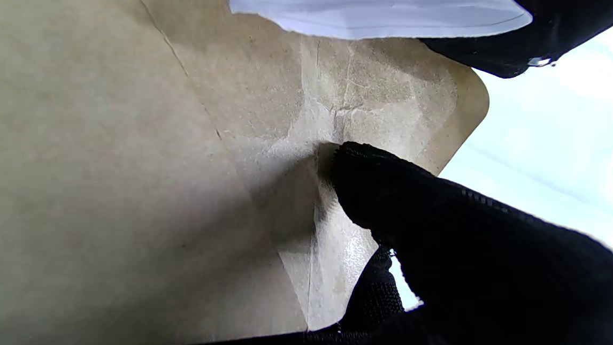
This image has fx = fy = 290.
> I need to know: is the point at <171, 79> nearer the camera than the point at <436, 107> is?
Yes
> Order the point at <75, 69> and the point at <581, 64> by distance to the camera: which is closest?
The point at <75, 69>
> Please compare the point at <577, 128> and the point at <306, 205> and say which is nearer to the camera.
The point at <306, 205>
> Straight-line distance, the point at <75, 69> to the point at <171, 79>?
About 1.0 inches
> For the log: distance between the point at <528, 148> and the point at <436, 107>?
About 23.7 inches
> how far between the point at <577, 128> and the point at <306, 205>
About 32.4 inches
